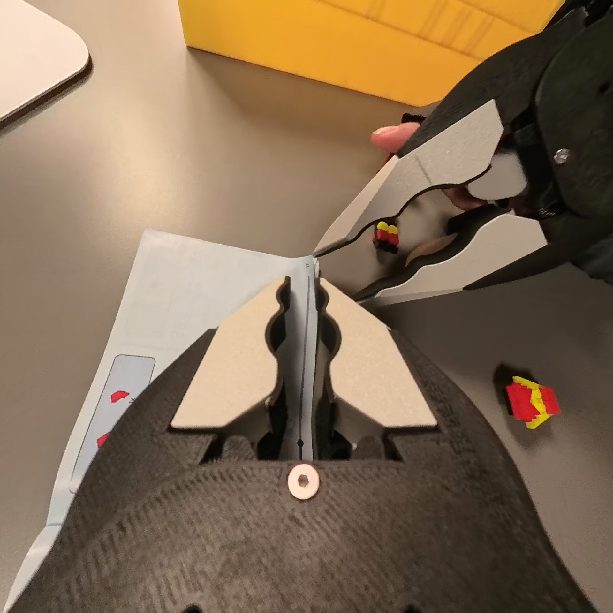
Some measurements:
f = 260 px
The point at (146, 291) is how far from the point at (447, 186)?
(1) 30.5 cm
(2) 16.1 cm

2

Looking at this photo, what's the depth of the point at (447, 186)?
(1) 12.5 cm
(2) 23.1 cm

1

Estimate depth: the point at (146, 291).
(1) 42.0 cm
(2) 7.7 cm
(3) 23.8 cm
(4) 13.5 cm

4

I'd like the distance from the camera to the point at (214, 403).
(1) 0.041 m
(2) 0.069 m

2

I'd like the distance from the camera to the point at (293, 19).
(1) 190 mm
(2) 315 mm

1

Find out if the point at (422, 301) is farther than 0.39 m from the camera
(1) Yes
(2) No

2

